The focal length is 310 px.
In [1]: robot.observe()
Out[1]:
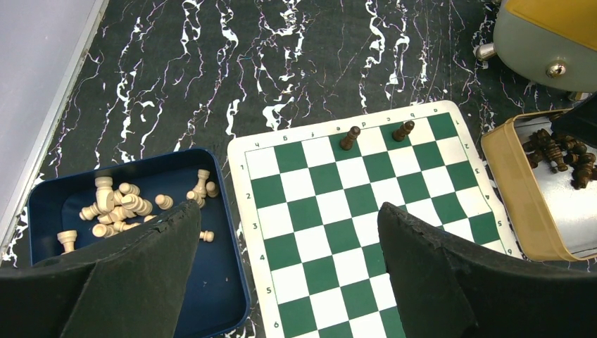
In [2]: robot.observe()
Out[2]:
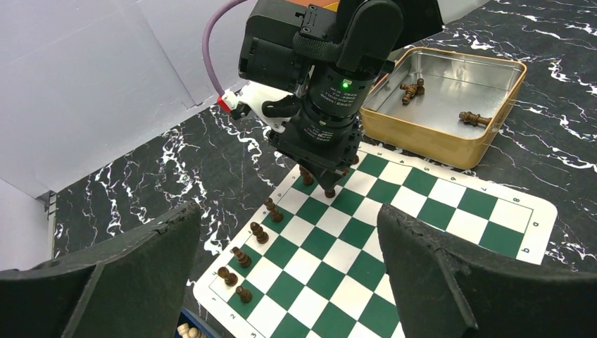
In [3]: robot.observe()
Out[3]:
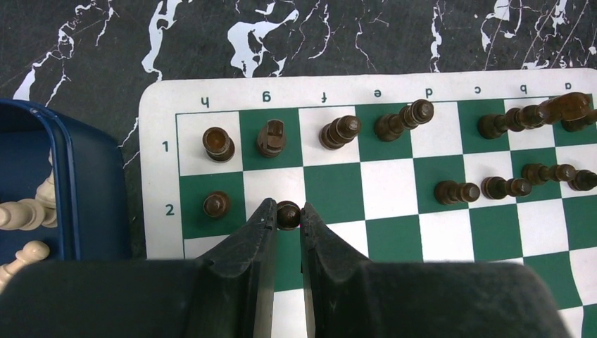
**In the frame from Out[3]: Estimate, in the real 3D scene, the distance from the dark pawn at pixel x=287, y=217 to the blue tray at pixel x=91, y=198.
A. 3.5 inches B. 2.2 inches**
A. 3.5 inches

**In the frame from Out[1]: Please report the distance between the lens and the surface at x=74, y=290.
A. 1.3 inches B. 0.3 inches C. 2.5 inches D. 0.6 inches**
C. 2.5 inches

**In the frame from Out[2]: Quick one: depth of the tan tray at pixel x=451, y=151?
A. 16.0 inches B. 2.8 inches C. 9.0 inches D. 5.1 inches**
A. 16.0 inches

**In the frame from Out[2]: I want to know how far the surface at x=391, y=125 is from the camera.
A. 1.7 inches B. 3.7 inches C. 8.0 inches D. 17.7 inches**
D. 17.7 inches

